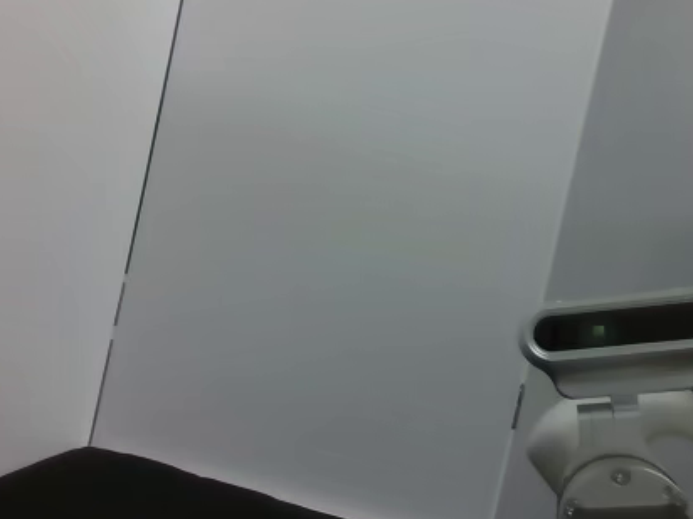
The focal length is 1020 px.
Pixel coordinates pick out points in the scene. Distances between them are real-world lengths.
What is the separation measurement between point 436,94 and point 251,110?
172mm

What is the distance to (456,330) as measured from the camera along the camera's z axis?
94.4cm

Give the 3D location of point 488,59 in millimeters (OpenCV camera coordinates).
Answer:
(129, -183, 934)

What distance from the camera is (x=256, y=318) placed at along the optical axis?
95.8 centimetres

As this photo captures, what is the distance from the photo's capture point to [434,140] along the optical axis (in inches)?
37.00

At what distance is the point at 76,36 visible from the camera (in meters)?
0.804

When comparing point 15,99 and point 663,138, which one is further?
point 663,138

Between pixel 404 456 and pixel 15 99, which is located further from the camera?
pixel 404 456

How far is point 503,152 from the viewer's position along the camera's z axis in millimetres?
937

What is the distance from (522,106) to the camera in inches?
36.80

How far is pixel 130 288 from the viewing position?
38.17 inches

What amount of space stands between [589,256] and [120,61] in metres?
0.455

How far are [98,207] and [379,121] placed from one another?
0.264m

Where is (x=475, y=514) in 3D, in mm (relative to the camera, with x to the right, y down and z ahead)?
(119, 237, 948)

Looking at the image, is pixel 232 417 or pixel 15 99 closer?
pixel 15 99

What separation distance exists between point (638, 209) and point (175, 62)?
1.483 feet

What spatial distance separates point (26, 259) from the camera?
31.59 inches

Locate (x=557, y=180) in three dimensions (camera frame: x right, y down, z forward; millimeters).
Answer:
(193, -72, 936)

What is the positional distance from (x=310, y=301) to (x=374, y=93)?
0.663ft

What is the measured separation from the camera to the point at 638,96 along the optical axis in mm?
955

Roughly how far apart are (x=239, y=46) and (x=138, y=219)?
18.8cm
